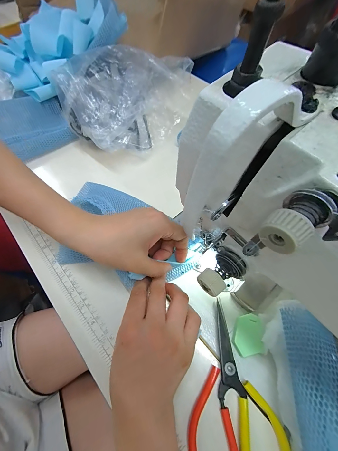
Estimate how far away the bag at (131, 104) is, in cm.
35.3
